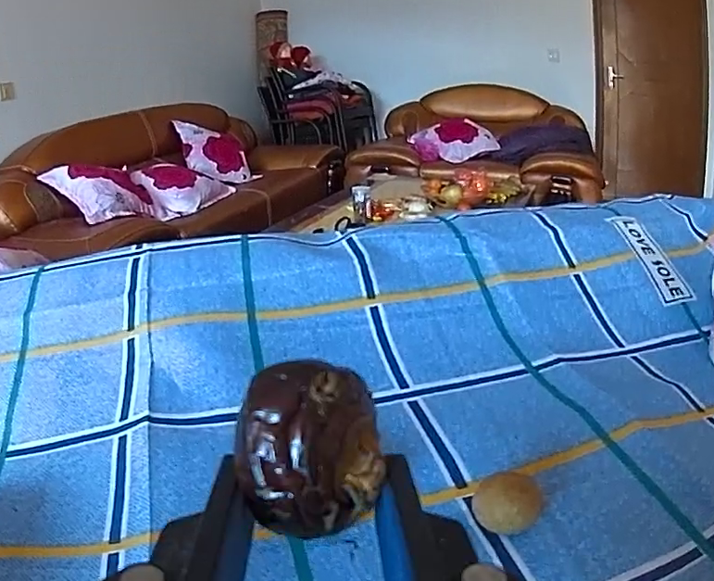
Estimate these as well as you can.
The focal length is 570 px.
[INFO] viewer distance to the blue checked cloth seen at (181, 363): 12 in.
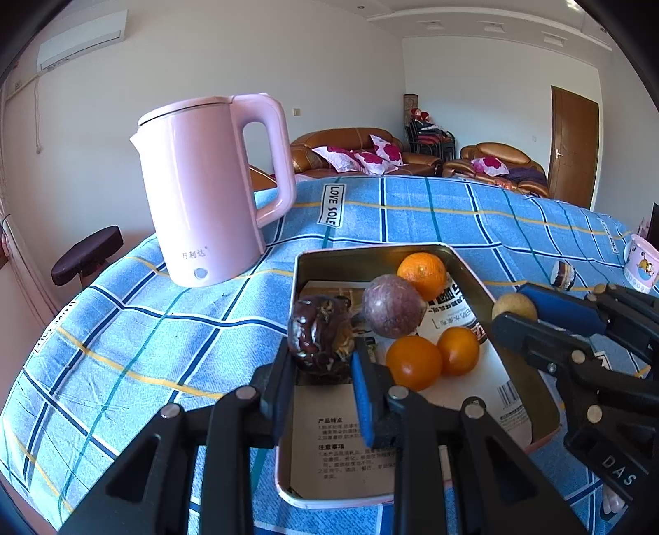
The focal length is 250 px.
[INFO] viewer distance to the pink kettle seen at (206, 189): 9 in.
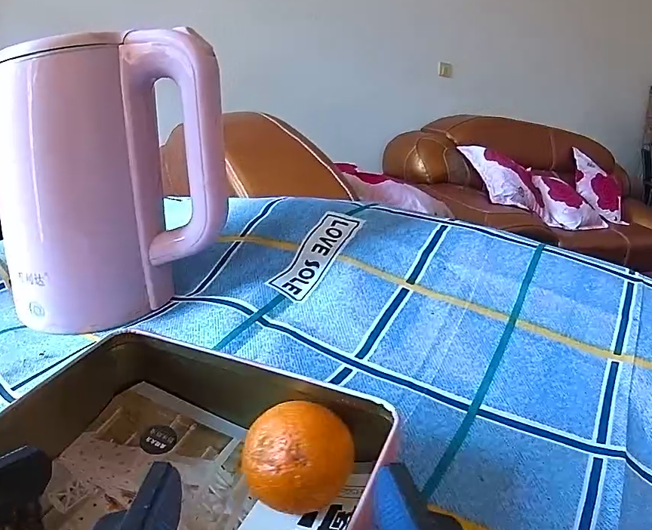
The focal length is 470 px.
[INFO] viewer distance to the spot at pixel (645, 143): 128 in.
